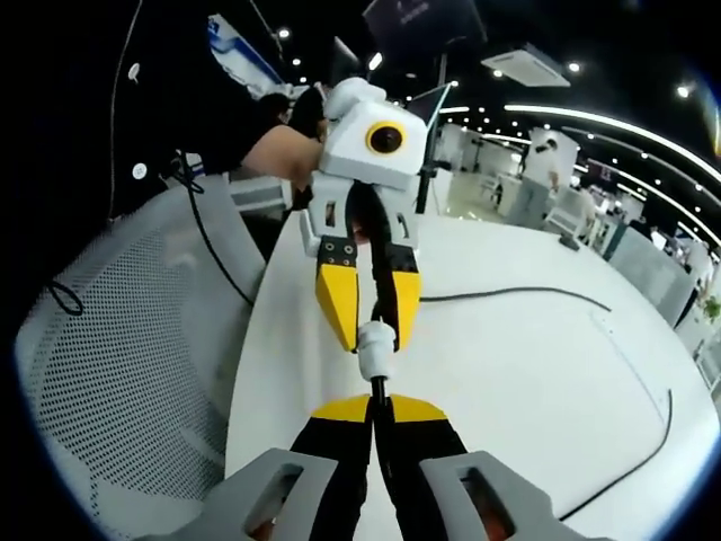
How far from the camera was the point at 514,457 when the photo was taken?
13.5 cm

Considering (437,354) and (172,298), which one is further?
(437,354)

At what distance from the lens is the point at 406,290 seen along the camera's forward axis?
15.5 centimetres

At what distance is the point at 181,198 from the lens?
20.0 cm

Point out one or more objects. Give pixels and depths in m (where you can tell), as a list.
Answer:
- gland [377,339]: 0.130 m
- black cable [382,389]

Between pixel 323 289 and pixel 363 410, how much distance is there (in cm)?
7.5

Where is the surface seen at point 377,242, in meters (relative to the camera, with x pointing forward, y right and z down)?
(0.174, 0.006, -0.027)

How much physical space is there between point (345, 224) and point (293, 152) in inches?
6.88

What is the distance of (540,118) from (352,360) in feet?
19.995

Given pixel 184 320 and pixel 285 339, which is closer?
pixel 184 320

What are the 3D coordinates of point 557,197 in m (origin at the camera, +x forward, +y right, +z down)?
(2.135, 2.298, -0.998)

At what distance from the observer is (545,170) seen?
94.59 inches

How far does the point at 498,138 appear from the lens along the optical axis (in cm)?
439.9

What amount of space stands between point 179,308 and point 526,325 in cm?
42.2

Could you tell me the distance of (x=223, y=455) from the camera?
140 millimetres

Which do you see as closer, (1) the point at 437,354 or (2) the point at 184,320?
(2) the point at 184,320

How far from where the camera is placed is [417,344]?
249 mm

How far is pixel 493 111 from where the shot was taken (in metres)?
3.845
